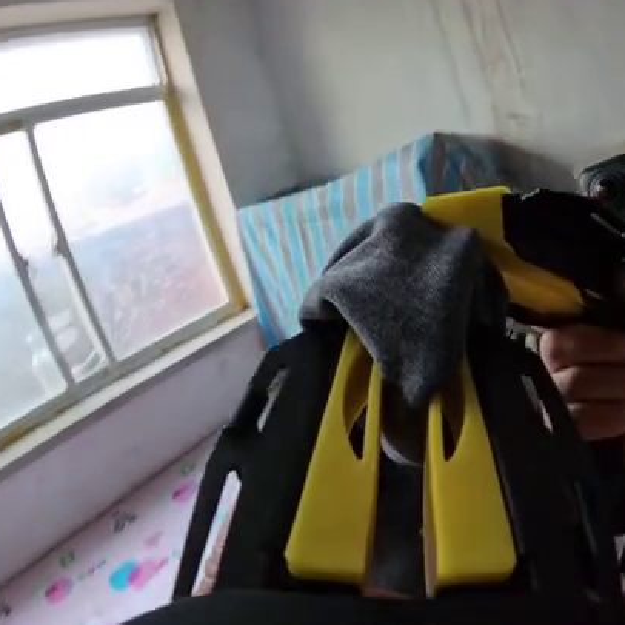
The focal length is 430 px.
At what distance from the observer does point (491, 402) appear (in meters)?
0.084

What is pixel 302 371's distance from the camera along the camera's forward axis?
9.8 cm

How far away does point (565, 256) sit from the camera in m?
0.131

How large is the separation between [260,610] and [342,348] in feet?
0.211

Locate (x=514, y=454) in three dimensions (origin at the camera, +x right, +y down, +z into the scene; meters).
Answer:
(0.038, 0.027, 0.073)

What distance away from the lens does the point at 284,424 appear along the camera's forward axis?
8.6cm

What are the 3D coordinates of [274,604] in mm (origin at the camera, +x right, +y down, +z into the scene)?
(-6, 40, 51)

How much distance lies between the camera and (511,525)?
0.063 meters

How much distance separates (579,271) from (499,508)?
104mm

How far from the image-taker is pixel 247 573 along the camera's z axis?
0.201 feet

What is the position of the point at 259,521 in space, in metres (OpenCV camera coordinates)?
(-0.010, 0.035, 0.068)

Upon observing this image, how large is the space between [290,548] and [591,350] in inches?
5.75

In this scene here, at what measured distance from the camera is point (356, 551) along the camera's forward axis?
2.49 inches

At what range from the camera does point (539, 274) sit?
5.07 inches

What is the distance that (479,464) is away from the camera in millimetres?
73
